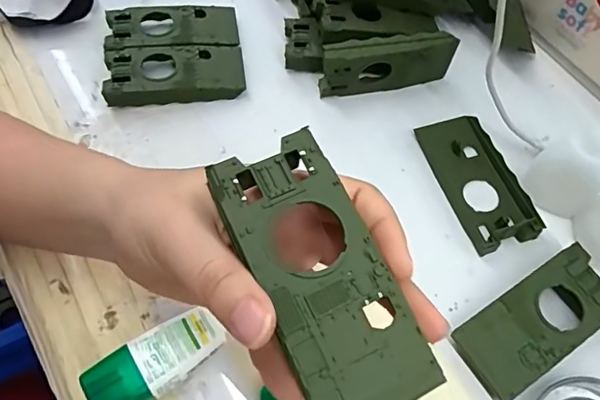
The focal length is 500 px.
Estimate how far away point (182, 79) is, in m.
0.384
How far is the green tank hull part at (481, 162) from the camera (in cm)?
35.7
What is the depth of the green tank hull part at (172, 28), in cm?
41.5
